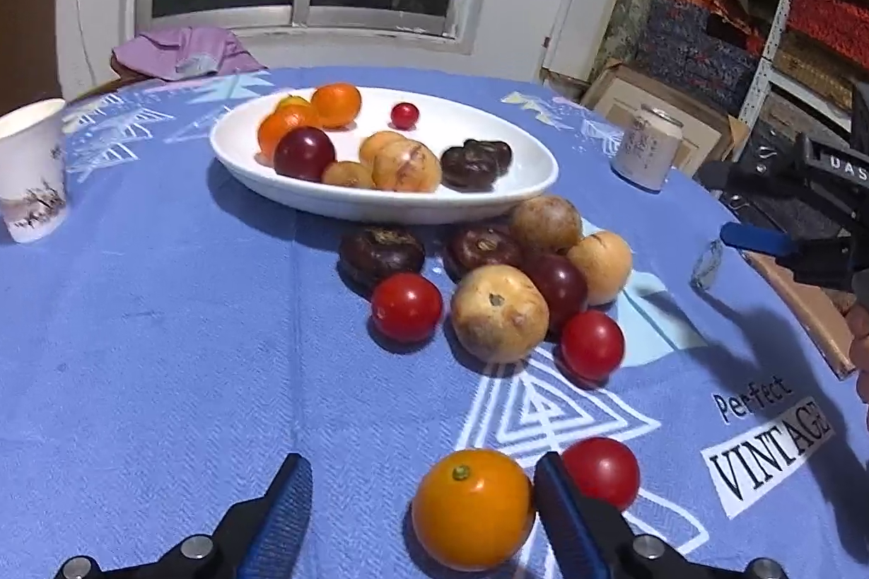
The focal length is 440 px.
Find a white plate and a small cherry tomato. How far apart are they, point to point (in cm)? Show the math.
White plate: pixel (445, 126), depth ≈ 37.5 cm
Small cherry tomato: pixel (406, 301), depth ≈ 17.9 cm
Difference in the image plane ≈ 19.8 cm
Depth difference = 37.5 - 17.9 = 19.6 cm
Straight-line distance = √(difference in the image plane² + depth difference²) = √(19.8² + 19.6²) = 27.9 cm
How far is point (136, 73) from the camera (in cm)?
75.4
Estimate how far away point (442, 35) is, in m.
1.269
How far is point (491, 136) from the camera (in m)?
0.359
